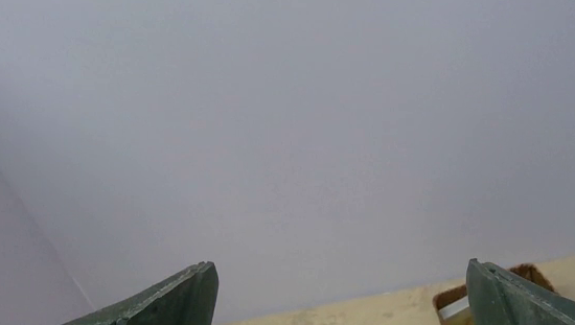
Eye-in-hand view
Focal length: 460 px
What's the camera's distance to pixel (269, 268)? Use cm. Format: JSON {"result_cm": 99.2}
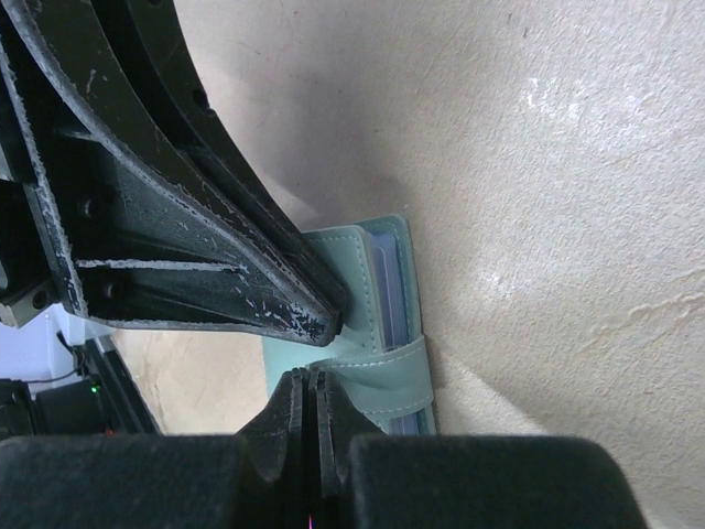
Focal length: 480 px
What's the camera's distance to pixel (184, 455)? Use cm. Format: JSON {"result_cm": 3.2}
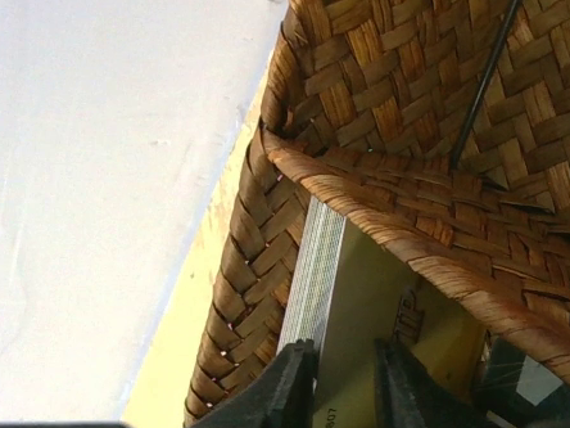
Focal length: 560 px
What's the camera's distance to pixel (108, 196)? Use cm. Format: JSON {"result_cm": 28.4}
